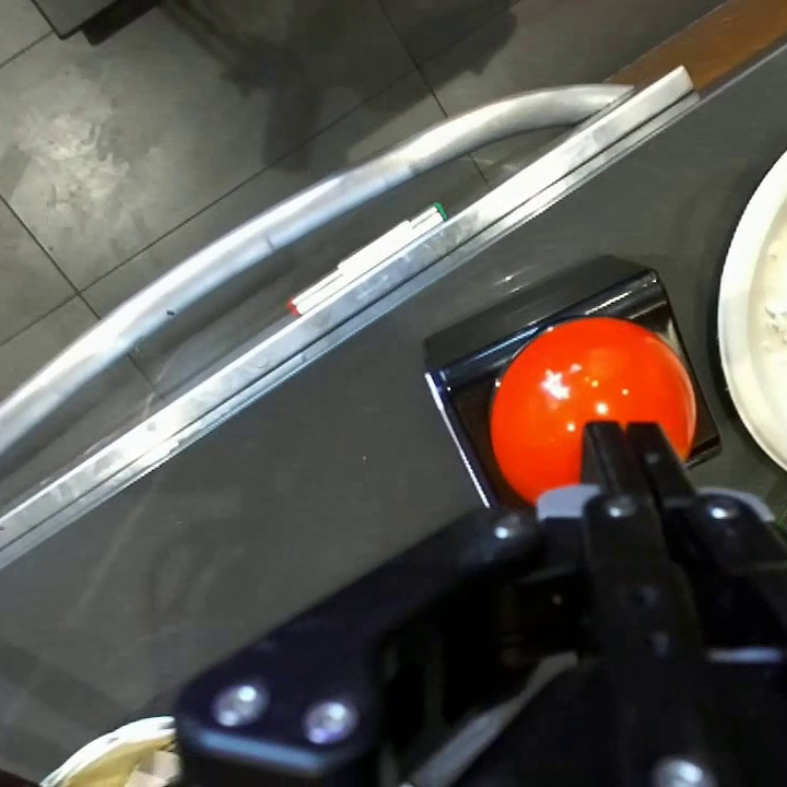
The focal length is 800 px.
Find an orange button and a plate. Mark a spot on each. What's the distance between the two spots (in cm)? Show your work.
Orange button: pixel (567, 384), depth ~ 31.9 cm
Plate: pixel (740, 306), depth ~ 40.6 cm
Difference in the image plane ~ 10.4 cm
Depth difference = 40.6 - 31.9 = 8.7 cm
Distance = sqrt(difference in the image plane**2 + depth difference**2) = sqrt(10.4**2 + 8.7**2) = 13.6 cm
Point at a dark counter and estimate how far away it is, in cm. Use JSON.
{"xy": [310, 526], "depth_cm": 42.5}
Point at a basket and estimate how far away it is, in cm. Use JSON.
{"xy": [109, 742], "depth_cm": 38.5}
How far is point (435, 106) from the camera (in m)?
1.156
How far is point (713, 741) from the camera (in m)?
0.072
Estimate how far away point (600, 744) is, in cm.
8.2
